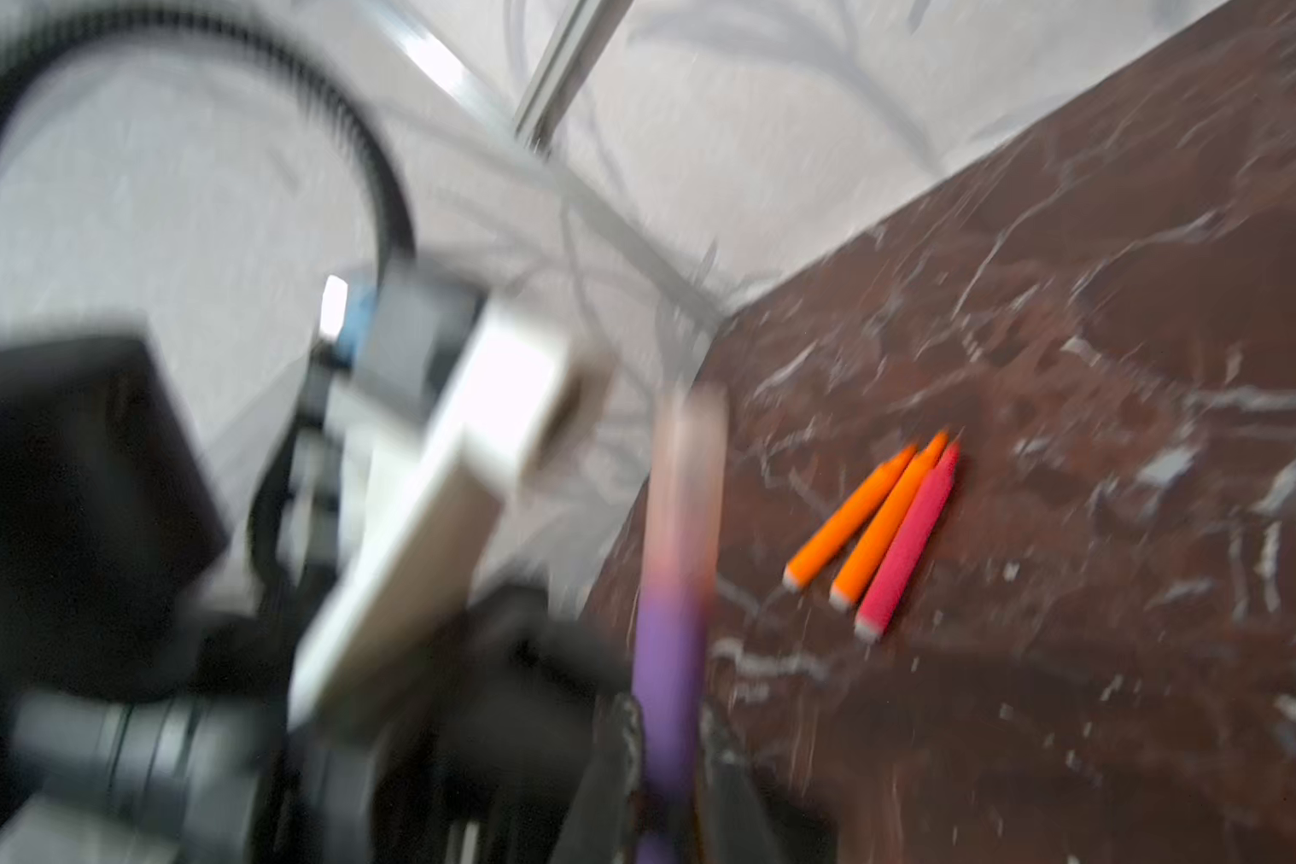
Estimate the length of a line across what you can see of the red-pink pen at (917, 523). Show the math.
Physical size: about 12.3 cm
Edge pixels: (863, 638), (956, 442)
Size in the image = sqrt((956 - 863)^2 + (638 - 442)^2) = 217 px
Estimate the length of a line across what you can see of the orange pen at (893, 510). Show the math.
Physical size: about 11.9 cm
Edge pixels: (836, 607), (939, 434)
Size in the image = sqrt((939 - 836)^2 + (607 - 434)^2) = 201 px
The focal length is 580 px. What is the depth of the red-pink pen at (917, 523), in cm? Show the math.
Distance = focal length * physical size / size in the image = 580 * 12.3 / 217 = 32.9 cm
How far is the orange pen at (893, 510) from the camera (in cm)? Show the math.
Distance = focal length * physical size / size in the image = 580 * 11.9 / 201 = 34.3 cm
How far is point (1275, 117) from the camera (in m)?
0.318
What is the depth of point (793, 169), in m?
0.697
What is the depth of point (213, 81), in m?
0.657
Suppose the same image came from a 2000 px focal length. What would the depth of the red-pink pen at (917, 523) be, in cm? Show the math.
Distance = focal length * physical size / size in the image = 2000 * 12.3 / 217 = 113.4 cm
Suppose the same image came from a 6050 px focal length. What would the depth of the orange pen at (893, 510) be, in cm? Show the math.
Distance = focal length * physical size / size in the image = 6050 * 11.9 / 201 = 358.2 cm
